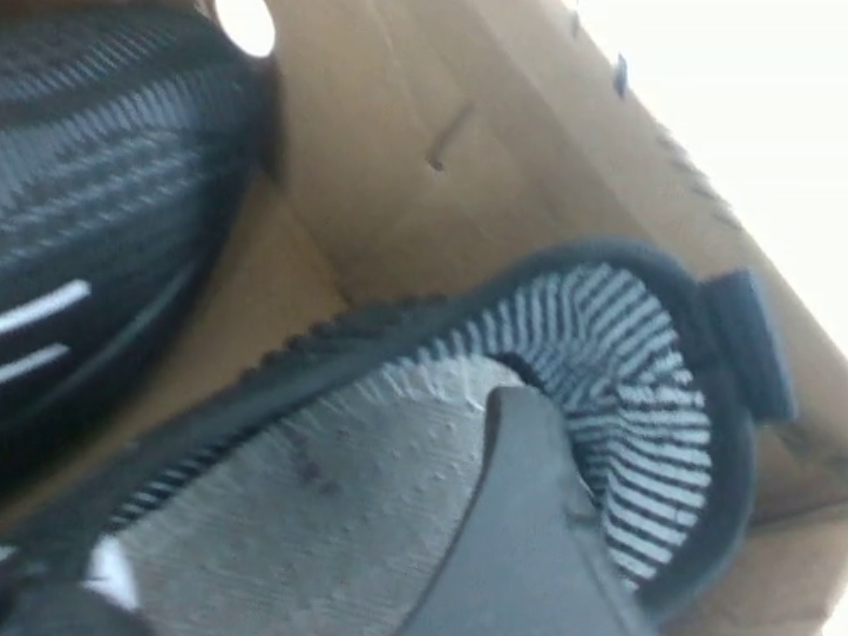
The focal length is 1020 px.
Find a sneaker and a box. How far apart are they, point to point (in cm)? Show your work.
Sneaker: at (48, 165), depth ≈ 20.1 cm
Box: at (460, 134), depth ≈ 21.6 cm
Gap in the image plane ≈ 8.2 cm
Depth gap = 21.6 − 20.1 = 1.5 cm
Total distance = √(gap in the image plane² + depth gap²) = √(8.2² + 1.5²) = 8.3 cm
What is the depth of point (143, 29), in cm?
23.5
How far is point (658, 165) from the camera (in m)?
0.176
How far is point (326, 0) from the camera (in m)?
0.232
